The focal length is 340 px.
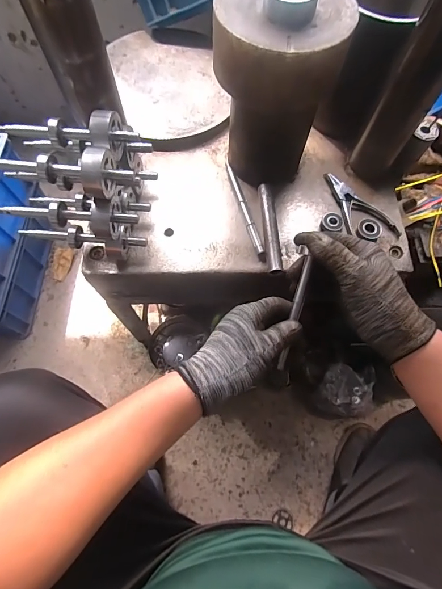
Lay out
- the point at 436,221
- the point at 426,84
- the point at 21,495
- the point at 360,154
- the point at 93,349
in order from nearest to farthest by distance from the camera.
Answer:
the point at 21,495, the point at 426,84, the point at 360,154, the point at 436,221, the point at 93,349

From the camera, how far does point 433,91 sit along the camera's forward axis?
15.32 inches

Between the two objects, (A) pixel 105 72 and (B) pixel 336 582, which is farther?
(A) pixel 105 72

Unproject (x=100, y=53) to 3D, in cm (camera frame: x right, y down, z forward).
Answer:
(-13.2, -26.4, 36.3)

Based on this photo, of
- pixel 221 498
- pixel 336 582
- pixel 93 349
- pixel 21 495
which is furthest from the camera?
pixel 93 349

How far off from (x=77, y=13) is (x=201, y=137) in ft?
0.799

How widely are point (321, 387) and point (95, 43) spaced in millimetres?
729

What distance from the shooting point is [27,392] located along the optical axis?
0.384 m

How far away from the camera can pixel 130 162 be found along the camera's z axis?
1.433 ft

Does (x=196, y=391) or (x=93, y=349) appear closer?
(x=196, y=391)

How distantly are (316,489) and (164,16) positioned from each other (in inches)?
38.36

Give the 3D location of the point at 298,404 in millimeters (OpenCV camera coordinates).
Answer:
(183, 255, 822)

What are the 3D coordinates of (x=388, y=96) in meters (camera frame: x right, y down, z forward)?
(0.214, -0.254, 0.421)

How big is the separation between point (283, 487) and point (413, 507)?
44.8 centimetres

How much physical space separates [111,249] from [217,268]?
139 millimetres

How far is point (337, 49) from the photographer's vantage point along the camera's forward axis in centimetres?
32.0

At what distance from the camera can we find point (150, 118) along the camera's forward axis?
53.1cm

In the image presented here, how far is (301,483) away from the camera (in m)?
0.780

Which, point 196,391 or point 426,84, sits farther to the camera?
point 426,84

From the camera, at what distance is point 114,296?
0.536 m

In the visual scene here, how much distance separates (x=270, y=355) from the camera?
1.160 feet

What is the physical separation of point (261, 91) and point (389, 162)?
25.6 cm

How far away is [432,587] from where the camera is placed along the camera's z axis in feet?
1.151
